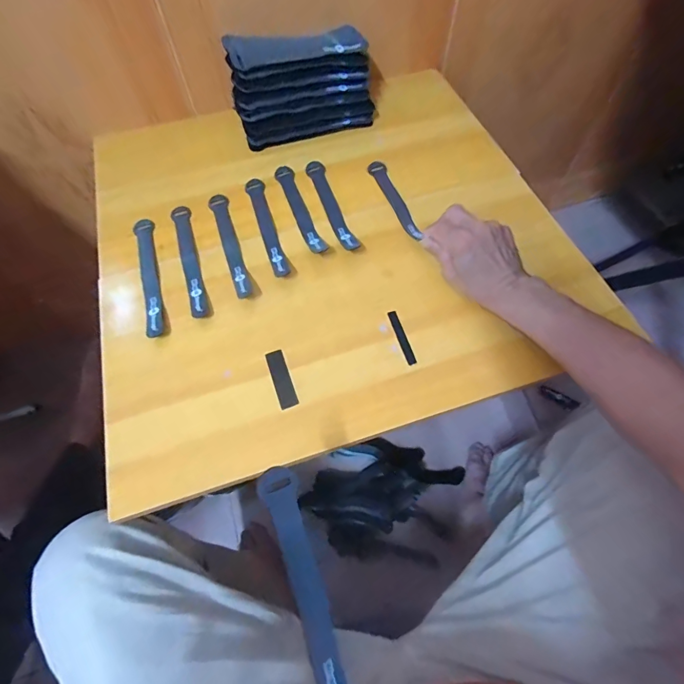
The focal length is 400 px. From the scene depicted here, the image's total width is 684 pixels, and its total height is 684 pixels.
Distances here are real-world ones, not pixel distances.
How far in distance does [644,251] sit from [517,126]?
1.737 feet

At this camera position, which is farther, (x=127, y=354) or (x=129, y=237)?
(x=129, y=237)

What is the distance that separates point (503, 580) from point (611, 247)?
3.677ft

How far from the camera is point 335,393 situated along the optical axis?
43.7 cm

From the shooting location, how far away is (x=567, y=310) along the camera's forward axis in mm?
407

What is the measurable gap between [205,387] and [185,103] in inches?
19.14

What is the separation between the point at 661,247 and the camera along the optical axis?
3.603 ft

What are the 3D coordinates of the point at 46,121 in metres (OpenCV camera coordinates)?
(-0.454, -0.339, 0.615)

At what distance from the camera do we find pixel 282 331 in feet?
1.53

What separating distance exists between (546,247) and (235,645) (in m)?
0.57

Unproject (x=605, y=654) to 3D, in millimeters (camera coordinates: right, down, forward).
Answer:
(248, 294, 377)

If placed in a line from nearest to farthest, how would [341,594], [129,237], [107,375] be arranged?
1. [107,375]
2. [129,237]
3. [341,594]

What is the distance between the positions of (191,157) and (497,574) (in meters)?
0.71

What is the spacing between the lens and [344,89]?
60.2 centimetres

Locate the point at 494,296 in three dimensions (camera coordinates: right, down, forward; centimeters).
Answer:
(16.6, -4.9, 43.6)

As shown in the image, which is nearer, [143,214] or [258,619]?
[258,619]

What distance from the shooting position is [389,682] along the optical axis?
0.39 m

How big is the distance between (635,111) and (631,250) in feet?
1.67

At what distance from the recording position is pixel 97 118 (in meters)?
0.63

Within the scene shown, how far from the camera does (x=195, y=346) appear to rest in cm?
46.8

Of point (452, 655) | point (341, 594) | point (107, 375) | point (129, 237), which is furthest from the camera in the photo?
point (341, 594)

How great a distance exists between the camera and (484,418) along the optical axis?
0.91 meters

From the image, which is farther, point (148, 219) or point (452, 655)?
point (148, 219)
